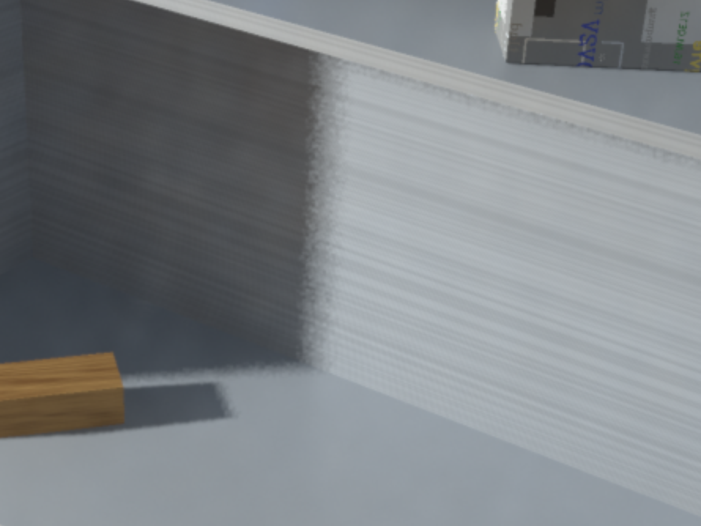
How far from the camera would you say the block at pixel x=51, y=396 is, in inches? Somewhere near 27.6 inches.
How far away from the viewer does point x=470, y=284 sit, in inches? 27.6 inches.
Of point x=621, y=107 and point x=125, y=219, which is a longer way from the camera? That's point x=125, y=219.
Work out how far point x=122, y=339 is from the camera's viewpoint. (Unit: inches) I'd say 31.0 inches.
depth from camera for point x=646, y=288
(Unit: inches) Around 25.6 inches.
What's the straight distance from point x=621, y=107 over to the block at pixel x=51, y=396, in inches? Around 14.3 inches, point to point.
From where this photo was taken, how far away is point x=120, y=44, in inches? About 30.1 inches.
